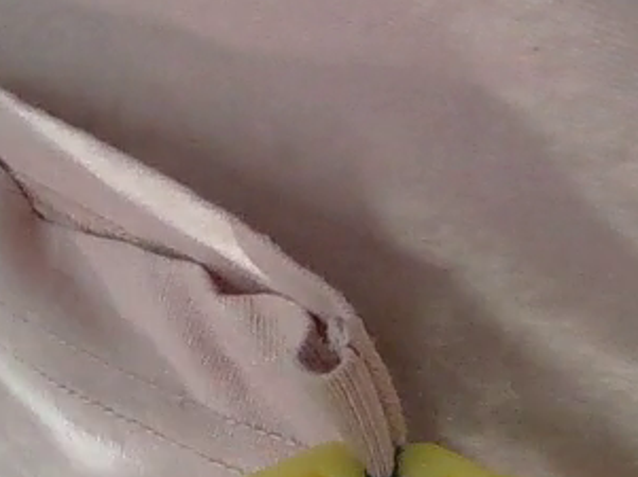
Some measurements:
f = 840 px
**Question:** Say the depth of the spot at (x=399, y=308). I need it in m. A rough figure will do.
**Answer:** 0.11 m.

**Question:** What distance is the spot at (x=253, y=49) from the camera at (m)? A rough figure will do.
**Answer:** 0.12 m.

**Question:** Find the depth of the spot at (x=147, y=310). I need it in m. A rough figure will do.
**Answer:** 0.13 m.

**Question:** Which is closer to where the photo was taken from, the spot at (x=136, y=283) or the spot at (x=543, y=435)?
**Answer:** The spot at (x=543, y=435).

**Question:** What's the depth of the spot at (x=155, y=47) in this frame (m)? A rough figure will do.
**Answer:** 0.14 m.

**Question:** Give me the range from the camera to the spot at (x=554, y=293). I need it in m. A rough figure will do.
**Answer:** 0.10 m.

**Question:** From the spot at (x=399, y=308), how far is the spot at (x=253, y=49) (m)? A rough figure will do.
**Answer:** 0.04 m.

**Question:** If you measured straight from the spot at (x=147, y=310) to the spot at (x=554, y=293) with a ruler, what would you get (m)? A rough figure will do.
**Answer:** 0.07 m.

